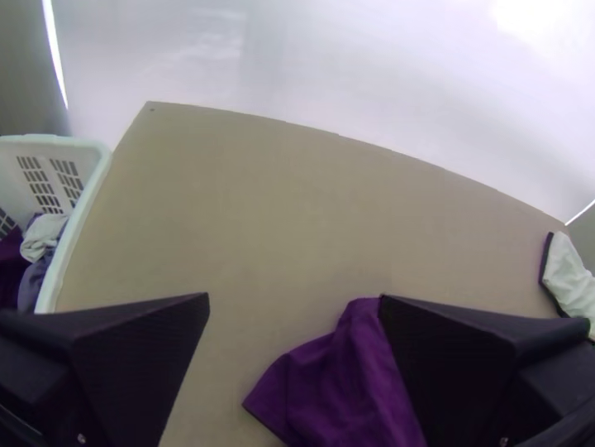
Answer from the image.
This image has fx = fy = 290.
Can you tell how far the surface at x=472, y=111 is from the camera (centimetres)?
52.9
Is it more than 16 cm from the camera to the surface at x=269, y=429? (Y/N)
Y
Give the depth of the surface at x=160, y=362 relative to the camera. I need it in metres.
0.068
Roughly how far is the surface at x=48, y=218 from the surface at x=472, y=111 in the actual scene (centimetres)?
98.9
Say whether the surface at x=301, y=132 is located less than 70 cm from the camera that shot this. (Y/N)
Y
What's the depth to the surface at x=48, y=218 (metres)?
0.455
